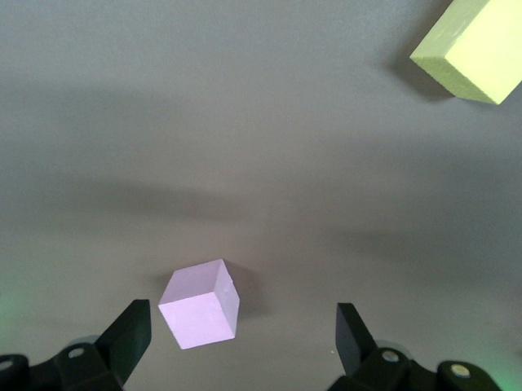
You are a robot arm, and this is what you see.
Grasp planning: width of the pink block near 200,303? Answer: Around 0.085 metres
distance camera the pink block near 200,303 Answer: Around 0.301 metres
